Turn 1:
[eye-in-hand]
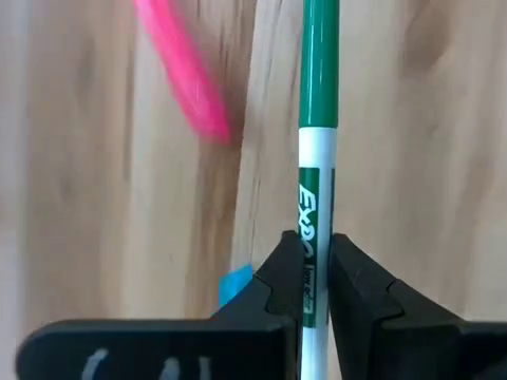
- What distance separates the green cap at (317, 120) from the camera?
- 88 millimeters from the camera.
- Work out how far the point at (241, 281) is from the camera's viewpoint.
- Somewhere near 138 millimeters.
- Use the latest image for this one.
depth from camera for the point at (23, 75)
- I'd say 138 millimeters.
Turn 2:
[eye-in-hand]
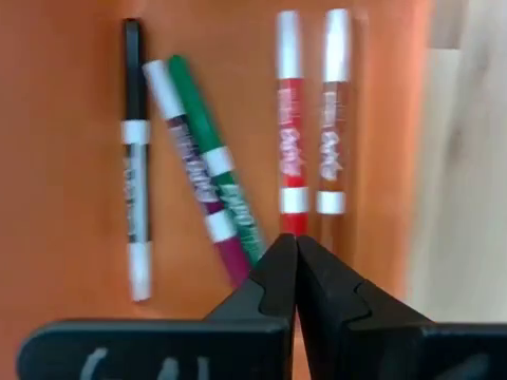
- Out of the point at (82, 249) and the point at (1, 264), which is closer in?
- Going with the point at (1, 264).
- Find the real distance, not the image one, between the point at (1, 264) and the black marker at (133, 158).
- I get 67 millimeters.
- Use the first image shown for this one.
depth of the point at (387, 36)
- 122 millimeters, roughly.
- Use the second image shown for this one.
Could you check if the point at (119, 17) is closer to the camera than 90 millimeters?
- no
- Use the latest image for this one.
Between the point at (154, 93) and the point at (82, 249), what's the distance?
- 78 millimeters
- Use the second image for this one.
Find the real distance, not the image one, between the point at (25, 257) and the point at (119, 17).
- 111 millimeters
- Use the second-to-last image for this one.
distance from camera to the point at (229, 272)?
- Maybe 139 millimeters.
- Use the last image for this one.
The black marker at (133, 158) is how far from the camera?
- I'd estimate 164 millimeters.
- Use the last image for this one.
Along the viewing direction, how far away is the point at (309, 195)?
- Its depth is about 157 millimeters.
